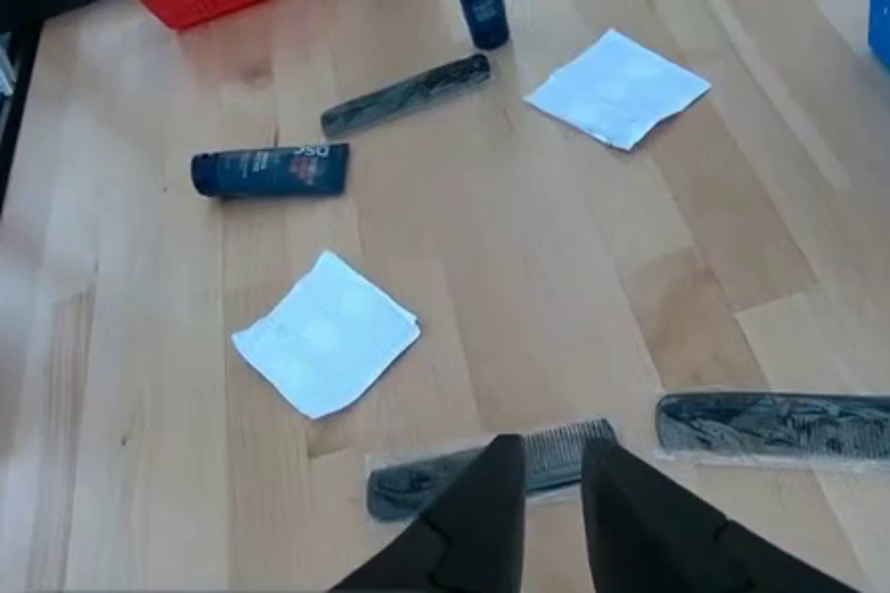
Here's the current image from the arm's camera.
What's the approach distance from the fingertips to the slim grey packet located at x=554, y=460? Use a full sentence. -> Along the gripper's pointing direction, the slim grey packet located at x=554, y=460 lies ahead of the fingertips by 7 in.
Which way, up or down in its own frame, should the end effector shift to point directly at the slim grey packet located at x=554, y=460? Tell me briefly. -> Go down.
